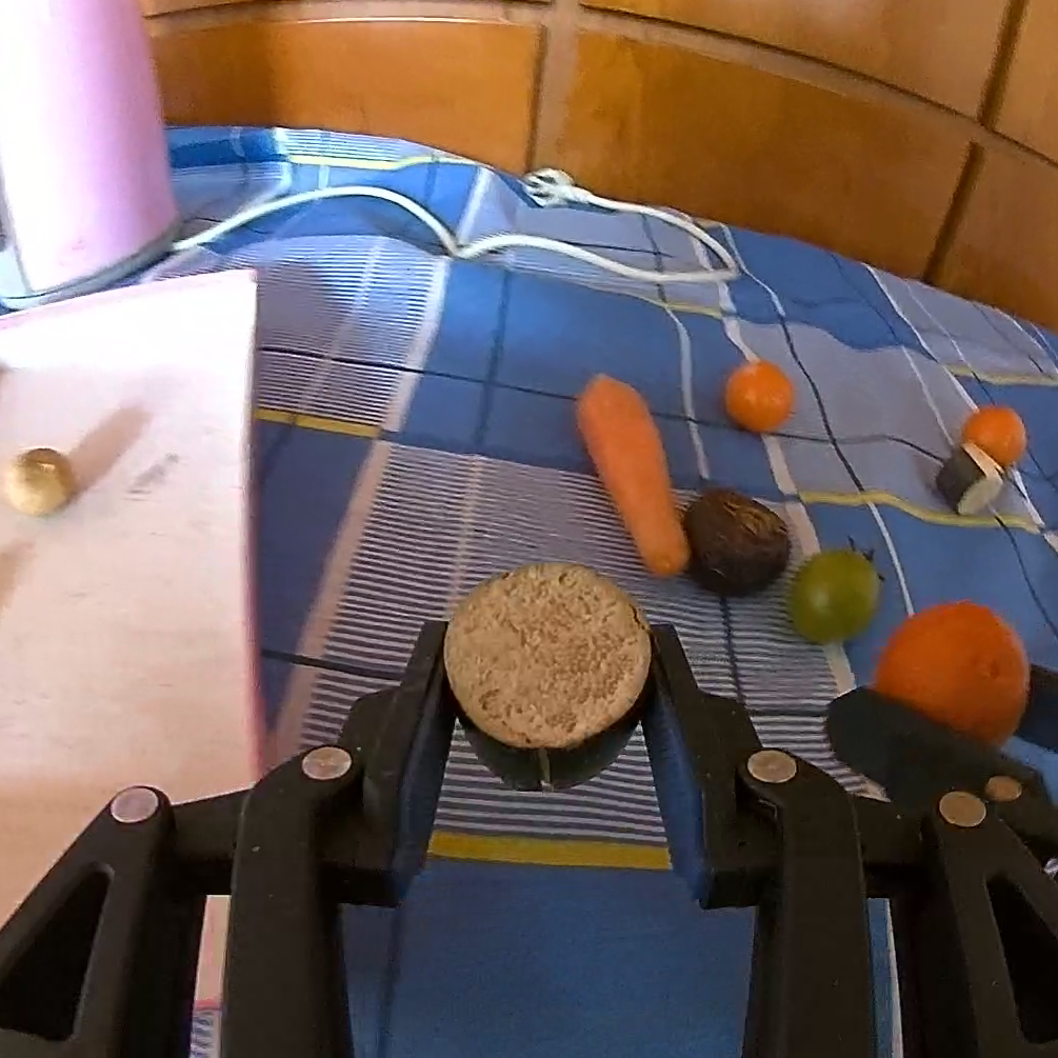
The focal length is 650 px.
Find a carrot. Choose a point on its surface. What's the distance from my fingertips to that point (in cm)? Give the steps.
Where the fingertips would meet: pixel (542, 638), depth ≈ 13.1 cm
Carrot: pixel (631, 472), depth ≈ 23.3 cm
Ahead = object depth - fingertip depth = 23.3 - 13.1 = 10.2 cm
Right of the fingertips ≈ 3.2 cm
Down from the fingertips ≈ -3.4 cm
Straight-line distance = sqrt(ahead^2 + right^2 + down^2) = sqrt(10.2^2 + 3.2^2 + (-3.4)^2) = 11.2 cm
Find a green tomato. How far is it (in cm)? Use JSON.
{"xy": [836, 596], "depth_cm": 19.5}
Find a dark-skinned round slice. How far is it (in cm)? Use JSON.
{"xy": [549, 664], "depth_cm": 9.8}
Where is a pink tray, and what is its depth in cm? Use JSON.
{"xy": [152, 412], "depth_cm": 23.9}
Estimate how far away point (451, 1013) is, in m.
0.108
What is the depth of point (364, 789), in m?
0.074
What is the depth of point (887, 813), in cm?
6.9
